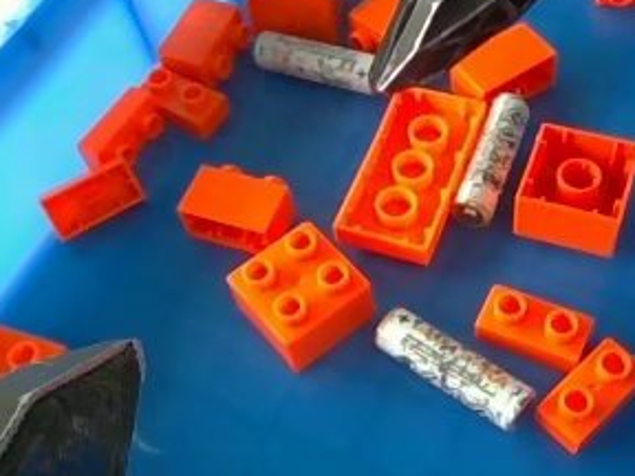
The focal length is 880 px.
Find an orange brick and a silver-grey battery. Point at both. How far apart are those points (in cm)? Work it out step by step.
Orange brick: pixel (305, 296), depth ≈ 24.2 cm
Silver-grey battery: pixel (417, 342), depth ≈ 23.6 cm
Offset across the image ≈ 3.3 cm
Depth offset = 24.2 - 23.6 = 0.6 cm
Total distance = sqrt(offset across the image^2 + depth offset^2) = sqrt(3.3^2 + 0.6^2) = 3.4 cm
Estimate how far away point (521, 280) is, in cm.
25.3
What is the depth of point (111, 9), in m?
0.270
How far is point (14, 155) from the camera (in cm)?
25.1
